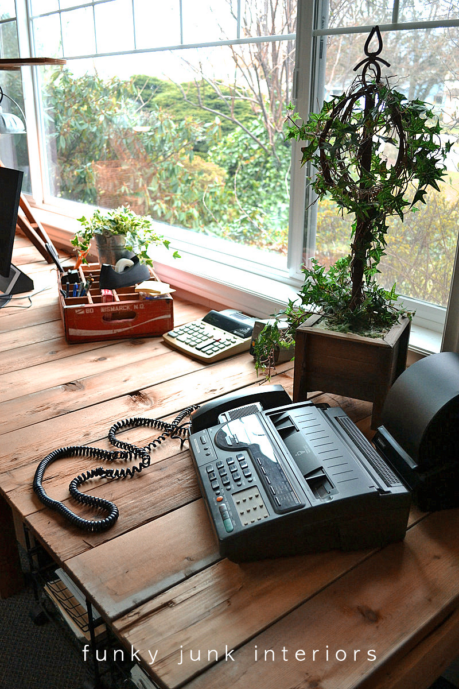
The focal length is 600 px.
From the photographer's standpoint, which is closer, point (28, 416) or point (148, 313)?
point (28, 416)

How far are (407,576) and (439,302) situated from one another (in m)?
0.84

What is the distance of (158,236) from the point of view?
6.79ft

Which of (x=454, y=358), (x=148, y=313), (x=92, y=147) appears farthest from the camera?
(x=92, y=147)

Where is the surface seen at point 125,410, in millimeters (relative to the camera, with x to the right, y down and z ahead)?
(-238, 151, 1375)

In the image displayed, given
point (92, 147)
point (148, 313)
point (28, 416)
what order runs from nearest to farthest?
point (28, 416), point (148, 313), point (92, 147)

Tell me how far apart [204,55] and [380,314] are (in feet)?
4.31

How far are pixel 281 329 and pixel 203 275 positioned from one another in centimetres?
57

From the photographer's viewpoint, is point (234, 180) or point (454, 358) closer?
point (454, 358)

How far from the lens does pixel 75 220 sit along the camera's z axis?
2.89 m

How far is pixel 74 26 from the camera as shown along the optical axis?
2.74 meters

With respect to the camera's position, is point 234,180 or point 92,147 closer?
point 234,180

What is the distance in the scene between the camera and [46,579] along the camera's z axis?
4.69 feet

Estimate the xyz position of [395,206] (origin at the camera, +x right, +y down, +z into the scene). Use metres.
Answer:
(0.33, -0.27, 1.17)

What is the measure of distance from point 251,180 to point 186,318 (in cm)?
57

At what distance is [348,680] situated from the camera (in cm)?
74

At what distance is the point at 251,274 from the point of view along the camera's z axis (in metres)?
2.06

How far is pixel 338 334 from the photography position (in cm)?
125

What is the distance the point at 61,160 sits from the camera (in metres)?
3.03

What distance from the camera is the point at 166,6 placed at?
7.25 feet

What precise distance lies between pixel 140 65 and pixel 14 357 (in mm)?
1379

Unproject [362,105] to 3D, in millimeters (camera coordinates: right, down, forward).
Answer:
(301, -539, 1352)

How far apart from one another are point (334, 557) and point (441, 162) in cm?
94
